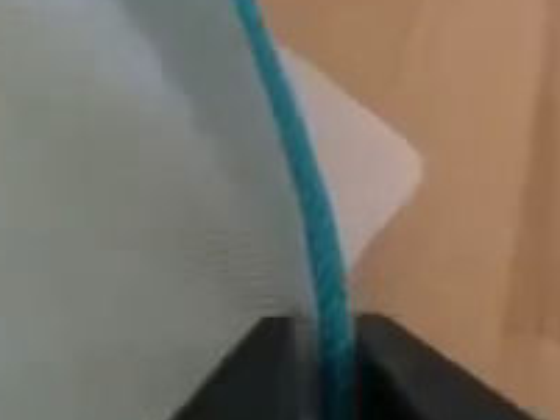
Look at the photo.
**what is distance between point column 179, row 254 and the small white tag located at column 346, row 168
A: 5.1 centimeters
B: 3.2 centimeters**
B

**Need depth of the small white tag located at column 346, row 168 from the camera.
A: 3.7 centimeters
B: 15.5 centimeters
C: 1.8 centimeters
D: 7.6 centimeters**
B

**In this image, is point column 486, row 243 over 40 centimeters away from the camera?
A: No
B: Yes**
A

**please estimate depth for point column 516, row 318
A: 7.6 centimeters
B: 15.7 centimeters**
B

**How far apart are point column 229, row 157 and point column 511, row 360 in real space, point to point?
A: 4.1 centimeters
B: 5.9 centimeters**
B

